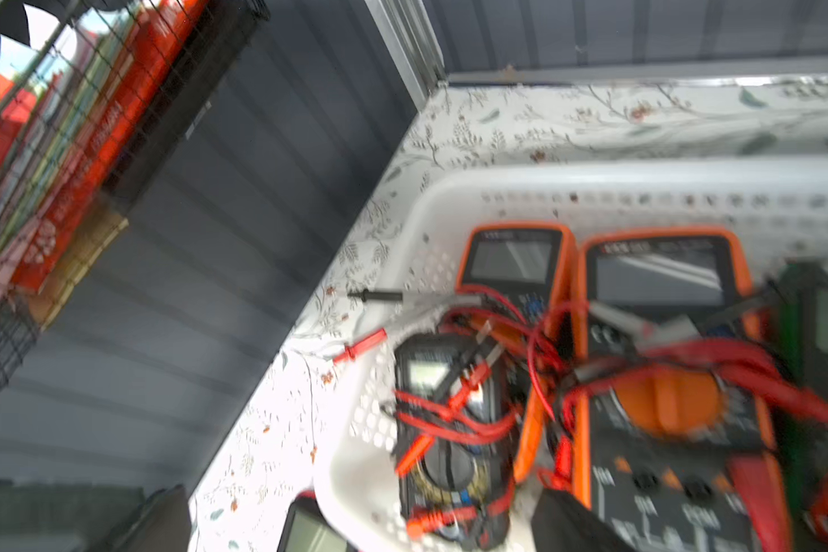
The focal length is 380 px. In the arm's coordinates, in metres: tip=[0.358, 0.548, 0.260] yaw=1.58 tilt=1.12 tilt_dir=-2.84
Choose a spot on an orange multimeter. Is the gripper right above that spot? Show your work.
Orange multimeter: at (661, 406)
Going straight down, the gripper lands at: (507, 536)
Gap right in the picture ≈ 0.087 m
Gap up in the picture ≈ 0.054 m
Picture right, in the arm's axes = (cos(yaw), sin(yaw)) = (cos(1.58), sin(1.58)) = (-0.009, 1.000)
Picture up, in the arm's axes = (-sin(yaw), cos(yaw)) = (-1.000, -0.009)
Move = gap right × picture right + gap up × picture up = 0.087 × (-0.009, 1.000) + 0.054 × (-1.000, -0.009) = (-0.055, 0.087) m
Target = tip + move = (0.358, 0.548) + (-0.055, 0.087) = (0.303, 0.635) m
Length of the move = √((-0.055)² + 0.087²) = 0.103 m
Lined up (within 0.02 m)? 0.103 ≥ 0.02, so no
